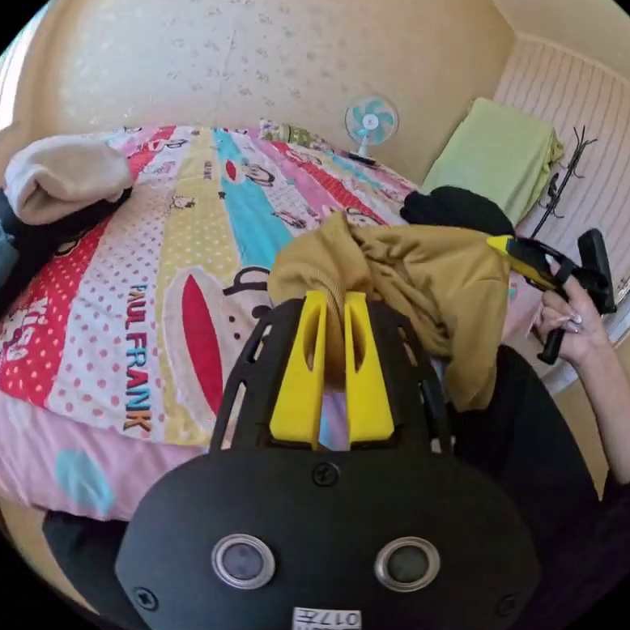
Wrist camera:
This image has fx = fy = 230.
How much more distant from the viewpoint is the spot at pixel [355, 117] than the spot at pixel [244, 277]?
91.7 cm

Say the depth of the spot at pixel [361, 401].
7.2 cm

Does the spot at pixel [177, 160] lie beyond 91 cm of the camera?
no

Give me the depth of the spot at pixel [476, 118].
140.1 cm

